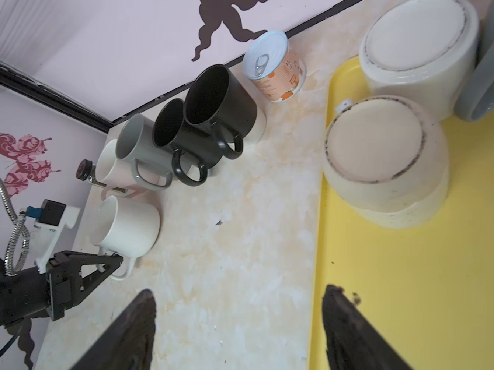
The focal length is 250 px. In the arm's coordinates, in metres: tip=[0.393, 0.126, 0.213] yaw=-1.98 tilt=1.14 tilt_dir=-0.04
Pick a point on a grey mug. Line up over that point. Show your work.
Grey mug: pixel (137, 150)
Where the gripper would land: (365, 308)
Error right in the image ≈ -0.258 m
Error up in the image ≈ 0.208 m
Image right, in the arm's axes = (cos(yaw), sin(yaw)) = (cos(-1.98), sin(-1.98)) = (-0.398, -0.917)
Image up, in the arm's axes = (-sin(yaw), cos(yaw)) = (0.917, -0.398)
Move = error right * image right + error up * image up = -0.258 * (-0.398, -0.917) + 0.208 * (0.917, -0.398) = (0.293, 0.154) m
Goal = tip + move = (0.393, 0.126) + (0.293, 0.154) = (0.686, 0.280) m
Distance to move = sqrt(0.293^2 + 0.154^2) = 0.331 m
Lined up to begin with (within 0.02 m)? 0.331 >= 0.02, so no
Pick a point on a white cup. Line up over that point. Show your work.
White cup: pixel (127, 221)
Where the gripper would land: (365, 308)
Error right in the image ≈ -0.323 m
Error up in the image ≈ 0.125 m
Image right, in the arm's axes = (cos(yaw), sin(yaw)) = (cos(-1.98), sin(-1.98)) = (-0.398, -0.917)
Image up, in the arm's axes = (-sin(yaw), cos(yaw)) = (0.917, -0.398)
Move = error right * image right + error up * image up = -0.323 * (-0.398, -0.917) + 0.125 * (0.917, -0.398) = (0.243, 0.246) m
Goal = tip + move = (0.393, 0.126) + (0.243, 0.246) = (0.636, 0.372) m
Distance to move = sqrt(0.243^2 + 0.246^2) = 0.346 m
Lined up to begin with (within 0.02 m)? 0.346 >= 0.02, so no
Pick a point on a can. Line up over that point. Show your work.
Can: pixel (272, 64)
Where the gripper would land: (365, 308)
Error right in the image ≈ -0.031 m
Error up in the image ≈ 0.269 m
Image right, in the arm's axes = (cos(yaw), sin(yaw)) = (cos(-1.98), sin(-1.98)) = (-0.398, -0.917)
Image up, in the arm's axes = (-sin(yaw), cos(yaw)) = (0.917, -0.398)
Move = error right * image right + error up * image up = -0.031 * (-0.398, -0.917) + 0.269 * (0.917, -0.398) = (0.259, -0.079) m
Goal = tip + move = (0.393, 0.126) + (0.259, -0.079) = (0.652, 0.047) m
Distance to move = sqrt(0.259^2 + (-0.079)^2) = 0.271 m
Lined up to begin with (within 0.02 m)? 0.271 >= 0.02, so no
